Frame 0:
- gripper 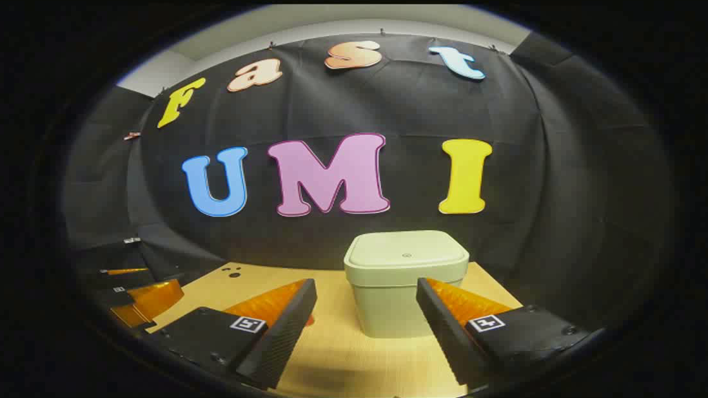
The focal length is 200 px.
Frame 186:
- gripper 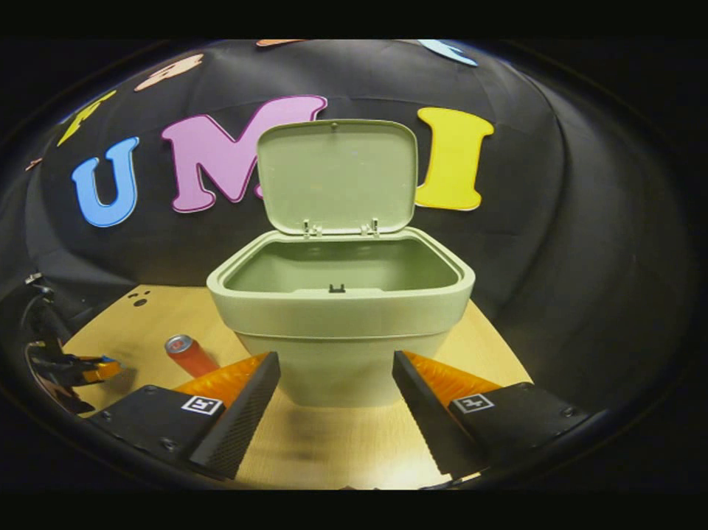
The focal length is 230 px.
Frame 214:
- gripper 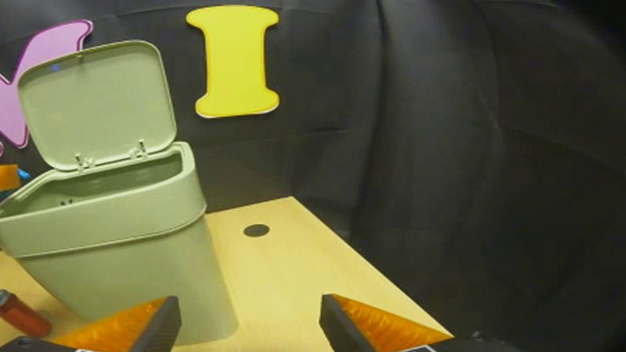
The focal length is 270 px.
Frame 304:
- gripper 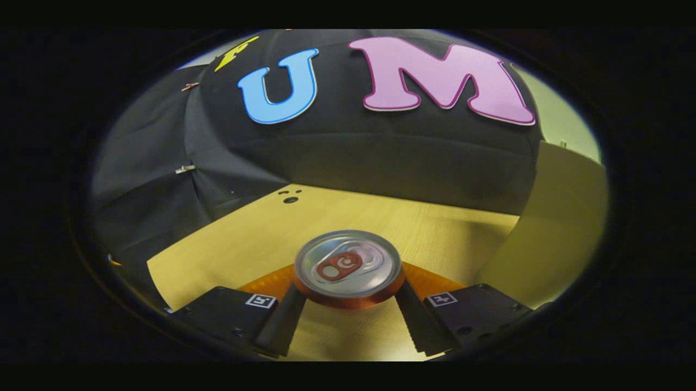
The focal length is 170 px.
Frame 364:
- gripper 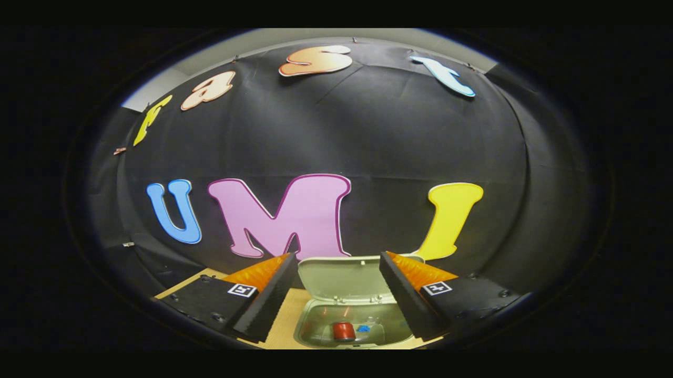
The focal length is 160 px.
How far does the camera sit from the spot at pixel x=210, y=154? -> I'd say 10.7 inches.
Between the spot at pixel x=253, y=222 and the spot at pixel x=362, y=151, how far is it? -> About 11.8 inches.
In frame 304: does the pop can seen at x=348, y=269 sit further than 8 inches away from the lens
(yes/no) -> No
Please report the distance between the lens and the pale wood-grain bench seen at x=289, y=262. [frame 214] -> I'd estimate 17.4 inches.
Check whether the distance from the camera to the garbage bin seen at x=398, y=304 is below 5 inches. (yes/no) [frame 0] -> No
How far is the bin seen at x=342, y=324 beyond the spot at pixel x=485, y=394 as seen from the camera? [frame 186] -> Roughly 2.9 inches farther from the camera.
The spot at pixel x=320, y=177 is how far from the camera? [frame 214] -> Approximately 27.8 inches.
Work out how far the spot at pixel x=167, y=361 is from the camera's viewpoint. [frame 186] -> It's 11.6 inches away.
